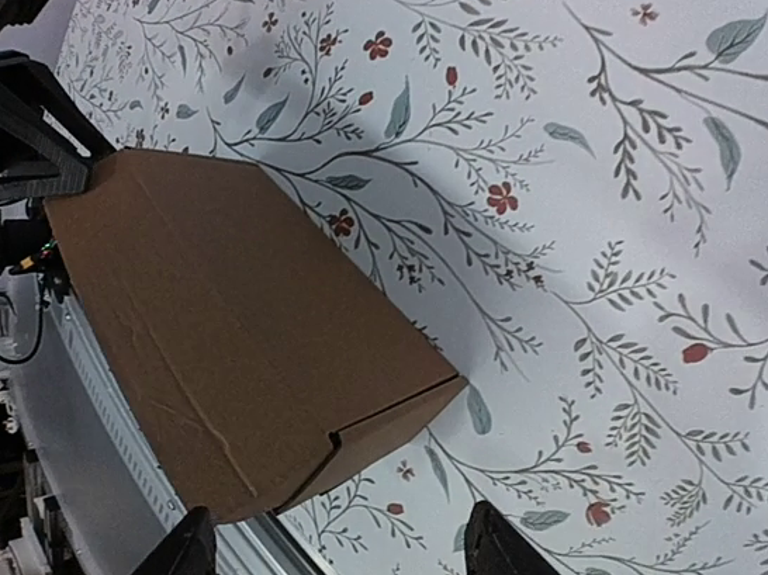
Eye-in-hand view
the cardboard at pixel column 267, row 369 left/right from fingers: left 1 inch
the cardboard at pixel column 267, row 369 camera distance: 6 inches
